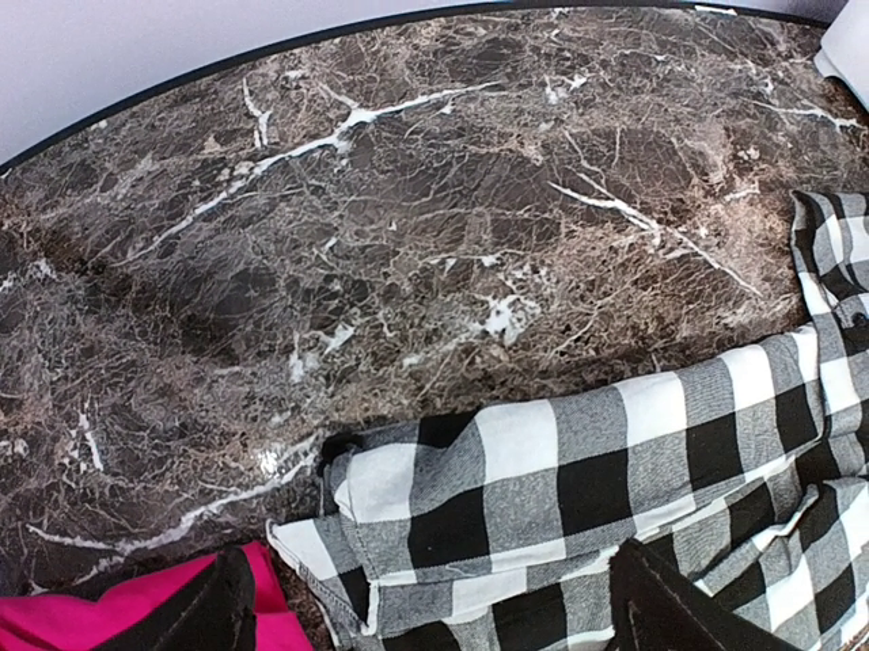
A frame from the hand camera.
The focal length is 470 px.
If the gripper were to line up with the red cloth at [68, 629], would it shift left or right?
Left.
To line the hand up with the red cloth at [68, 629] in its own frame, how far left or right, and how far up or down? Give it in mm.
Left by 201 millimetres, down by 137 millimetres.
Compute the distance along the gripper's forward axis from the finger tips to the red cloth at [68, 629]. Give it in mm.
22 millimetres.
